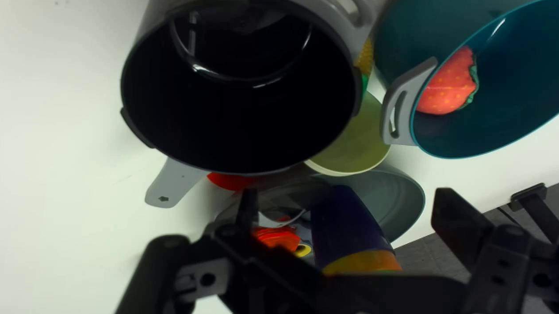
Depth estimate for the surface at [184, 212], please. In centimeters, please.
Approximately 36.9 cm
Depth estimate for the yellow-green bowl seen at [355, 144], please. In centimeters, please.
Approximately 23.7 cm
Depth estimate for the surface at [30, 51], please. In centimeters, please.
Approximately 21.2 cm
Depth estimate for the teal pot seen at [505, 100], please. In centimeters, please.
Approximately 23.9 cm
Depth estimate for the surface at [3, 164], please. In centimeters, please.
Approximately 27.7 cm
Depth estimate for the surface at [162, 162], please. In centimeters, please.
Approximately 30.6 cm
